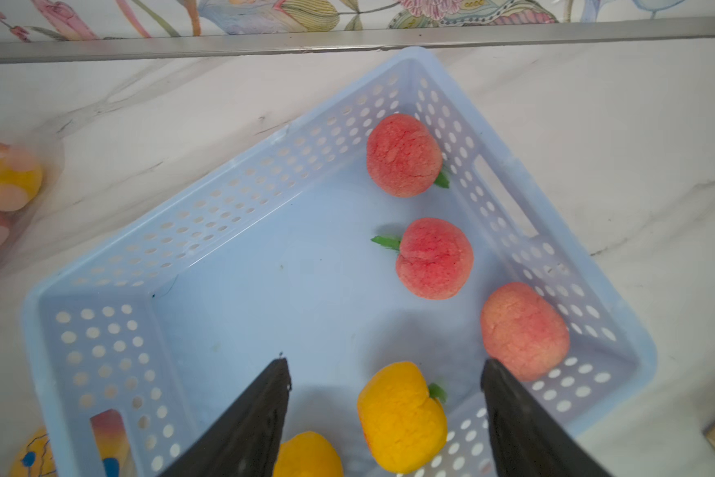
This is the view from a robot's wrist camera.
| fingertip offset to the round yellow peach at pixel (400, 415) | right: 1.1 centimetres, down: 10.1 centimetres, forward: 4.7 centimetres |
